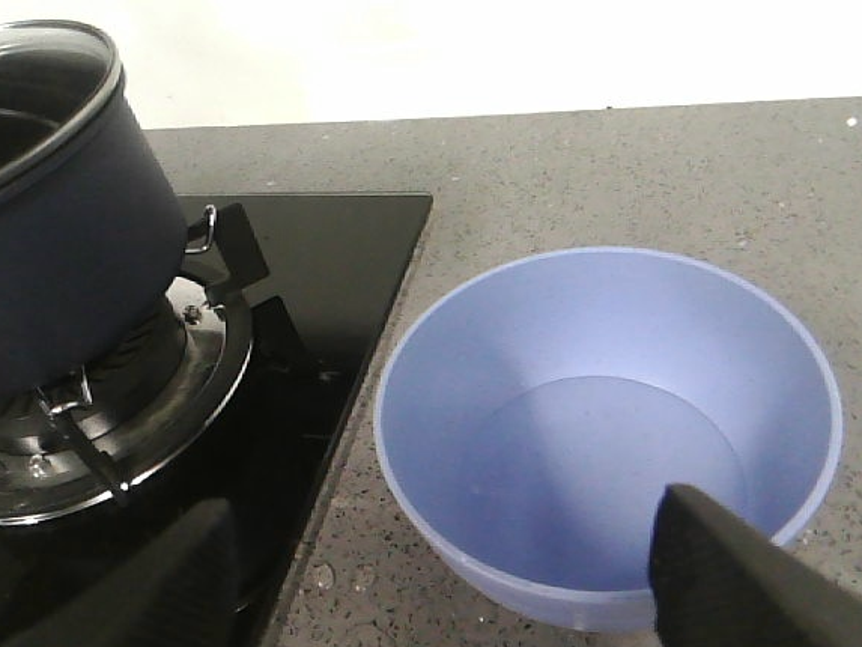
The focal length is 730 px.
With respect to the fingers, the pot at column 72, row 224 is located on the left.
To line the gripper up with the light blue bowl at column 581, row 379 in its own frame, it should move 60 mm to the right and 56 mm down.
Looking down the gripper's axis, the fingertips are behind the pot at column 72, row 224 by 170 mm.
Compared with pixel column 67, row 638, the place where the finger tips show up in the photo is higher.
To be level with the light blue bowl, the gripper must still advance 196 mm.
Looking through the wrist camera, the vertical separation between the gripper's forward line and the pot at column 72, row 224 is 18 mm up.
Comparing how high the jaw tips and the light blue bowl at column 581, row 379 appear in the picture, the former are lower.
